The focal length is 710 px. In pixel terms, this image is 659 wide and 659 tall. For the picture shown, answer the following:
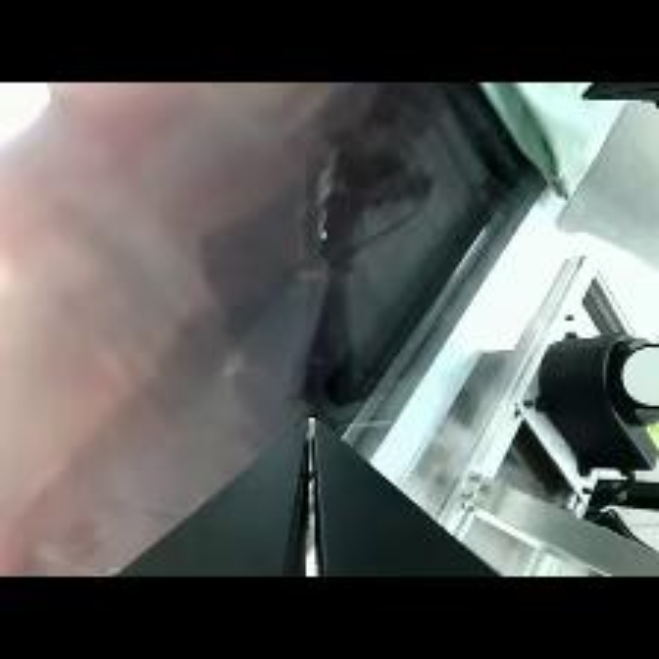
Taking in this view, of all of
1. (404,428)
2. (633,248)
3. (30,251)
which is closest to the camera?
(30,251)

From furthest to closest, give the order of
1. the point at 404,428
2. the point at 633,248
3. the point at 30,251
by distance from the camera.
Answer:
1. the point at 633,248
2. the point at 404,428
3. the point at 30,251

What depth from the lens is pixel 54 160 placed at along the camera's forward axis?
0.461 metres

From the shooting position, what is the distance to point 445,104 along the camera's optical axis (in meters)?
0.724

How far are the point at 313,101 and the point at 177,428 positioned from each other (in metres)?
0.304

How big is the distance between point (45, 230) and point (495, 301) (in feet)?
1.474

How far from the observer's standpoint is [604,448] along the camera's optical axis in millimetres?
709

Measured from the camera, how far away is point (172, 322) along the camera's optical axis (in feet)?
1.665

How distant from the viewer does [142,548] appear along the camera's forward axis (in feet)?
1.572

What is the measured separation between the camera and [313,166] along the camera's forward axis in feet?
1.976

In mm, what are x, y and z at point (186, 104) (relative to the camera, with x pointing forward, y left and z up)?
(528, 90, 177)

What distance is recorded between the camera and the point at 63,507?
1.469 feet

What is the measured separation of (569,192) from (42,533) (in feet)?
2.208

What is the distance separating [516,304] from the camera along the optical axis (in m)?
0.749

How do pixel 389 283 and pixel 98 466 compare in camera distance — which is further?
pixel 389 283

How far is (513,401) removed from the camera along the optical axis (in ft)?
2.287

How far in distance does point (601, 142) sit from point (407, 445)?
519 millimetres

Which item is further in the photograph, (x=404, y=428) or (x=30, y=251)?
(x=404, y=428)

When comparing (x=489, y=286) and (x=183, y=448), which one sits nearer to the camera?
(x=183, y=448)

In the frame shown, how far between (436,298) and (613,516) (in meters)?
0.341

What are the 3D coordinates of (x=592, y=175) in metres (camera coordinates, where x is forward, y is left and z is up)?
(0.877, -0.355, 0.206)

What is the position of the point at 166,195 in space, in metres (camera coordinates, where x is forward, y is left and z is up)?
(0.511, 0.102, 0.105)

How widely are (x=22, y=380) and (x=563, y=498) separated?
0.563m
